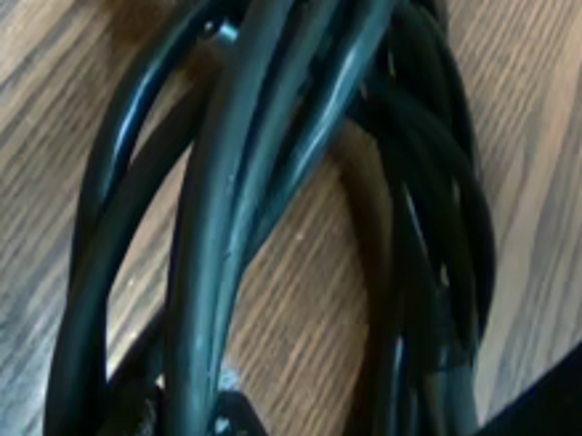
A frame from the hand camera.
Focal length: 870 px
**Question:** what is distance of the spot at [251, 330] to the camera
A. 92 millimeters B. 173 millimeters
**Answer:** B. 173 millimeters

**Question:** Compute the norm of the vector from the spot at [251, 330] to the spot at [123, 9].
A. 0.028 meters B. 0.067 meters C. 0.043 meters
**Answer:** B. 0.067 meters

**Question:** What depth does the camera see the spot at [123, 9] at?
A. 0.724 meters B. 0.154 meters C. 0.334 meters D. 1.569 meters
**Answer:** B. 0.154 meters

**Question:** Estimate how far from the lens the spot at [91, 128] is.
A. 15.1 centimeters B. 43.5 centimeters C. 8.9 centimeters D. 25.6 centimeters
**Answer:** A. 15.1 centimeters

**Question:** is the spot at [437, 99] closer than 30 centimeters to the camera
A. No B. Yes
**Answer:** B. Yes

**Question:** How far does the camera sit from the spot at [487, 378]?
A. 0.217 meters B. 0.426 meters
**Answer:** A. 0.217 meters

